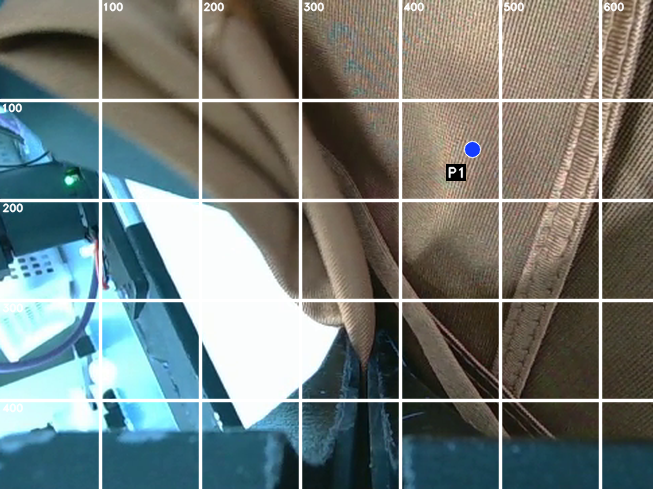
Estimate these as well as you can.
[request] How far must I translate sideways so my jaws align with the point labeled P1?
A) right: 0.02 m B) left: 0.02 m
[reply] A)
